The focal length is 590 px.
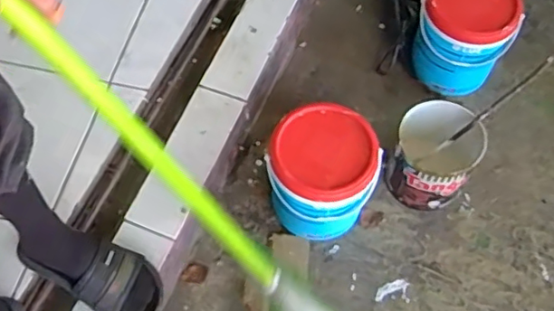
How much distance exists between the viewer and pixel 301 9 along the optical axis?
1.31m

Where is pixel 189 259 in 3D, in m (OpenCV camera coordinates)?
(-0.157, 0.186, 1.063)

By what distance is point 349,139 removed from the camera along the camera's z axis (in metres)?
0.96

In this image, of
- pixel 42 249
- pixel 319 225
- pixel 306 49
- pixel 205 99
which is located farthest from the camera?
pixel 306 49

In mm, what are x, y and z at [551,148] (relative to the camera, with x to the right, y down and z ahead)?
(549, -14, 1183)

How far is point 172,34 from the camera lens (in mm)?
1170

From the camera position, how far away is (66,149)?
3.589ft

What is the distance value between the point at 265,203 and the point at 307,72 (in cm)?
31.2

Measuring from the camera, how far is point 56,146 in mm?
1088

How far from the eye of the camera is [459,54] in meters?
1.12

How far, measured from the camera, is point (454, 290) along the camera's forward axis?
1.05 metres

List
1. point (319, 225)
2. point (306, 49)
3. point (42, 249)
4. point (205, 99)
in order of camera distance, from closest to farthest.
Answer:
point (42, 249), point (319, 225), point (205, 99), point (306, 49)

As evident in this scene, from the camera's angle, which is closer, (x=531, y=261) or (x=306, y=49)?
(x=531, y=261)

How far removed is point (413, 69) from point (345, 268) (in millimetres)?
442

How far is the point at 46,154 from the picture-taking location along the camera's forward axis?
3.547ft

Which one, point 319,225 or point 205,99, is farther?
point 205,99

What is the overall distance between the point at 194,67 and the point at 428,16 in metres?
0.46

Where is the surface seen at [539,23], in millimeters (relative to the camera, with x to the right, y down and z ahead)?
(587, -295, 1326)

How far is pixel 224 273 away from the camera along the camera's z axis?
1058 millimetres

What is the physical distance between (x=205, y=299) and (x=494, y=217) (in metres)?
0.56

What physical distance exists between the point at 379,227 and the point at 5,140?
0.69 meters

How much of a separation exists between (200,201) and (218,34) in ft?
2.06
